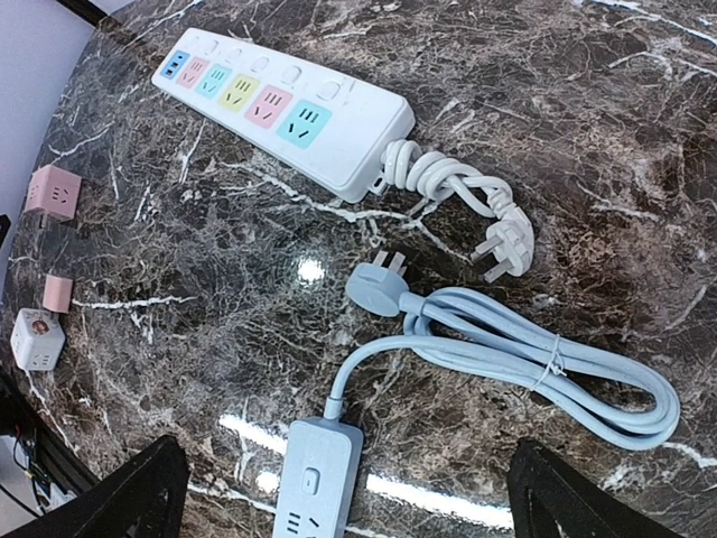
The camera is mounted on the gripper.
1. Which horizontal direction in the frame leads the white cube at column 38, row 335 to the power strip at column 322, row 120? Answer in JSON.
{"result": "right"}
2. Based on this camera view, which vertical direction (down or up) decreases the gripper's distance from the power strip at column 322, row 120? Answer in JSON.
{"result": "up"}
